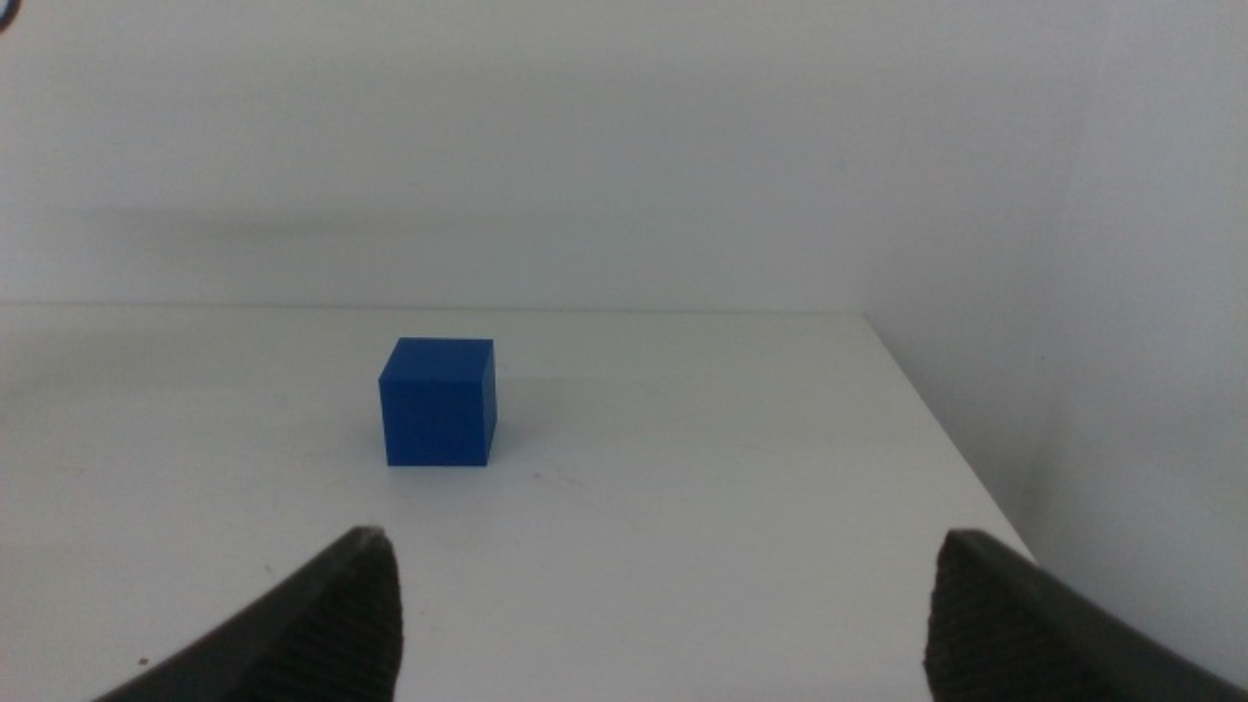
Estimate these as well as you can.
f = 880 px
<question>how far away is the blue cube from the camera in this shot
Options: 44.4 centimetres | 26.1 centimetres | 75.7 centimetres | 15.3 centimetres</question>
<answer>44.4 centimetres</answer>
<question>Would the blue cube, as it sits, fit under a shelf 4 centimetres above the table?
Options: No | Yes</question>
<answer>No</answer>
